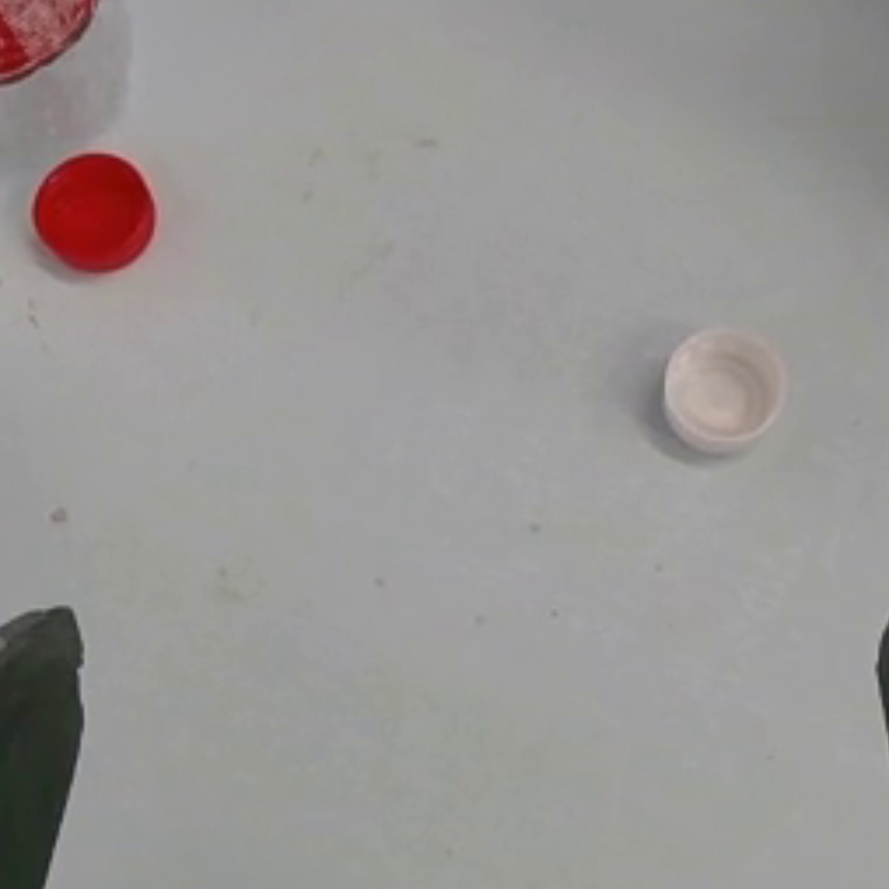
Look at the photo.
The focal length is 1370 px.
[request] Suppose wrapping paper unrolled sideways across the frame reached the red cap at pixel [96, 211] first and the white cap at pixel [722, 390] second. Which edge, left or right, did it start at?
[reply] left
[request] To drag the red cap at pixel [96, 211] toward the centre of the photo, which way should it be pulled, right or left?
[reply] right
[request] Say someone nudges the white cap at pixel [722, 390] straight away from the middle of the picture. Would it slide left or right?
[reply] right
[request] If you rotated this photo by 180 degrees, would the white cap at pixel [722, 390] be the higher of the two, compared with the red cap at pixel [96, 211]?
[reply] yes
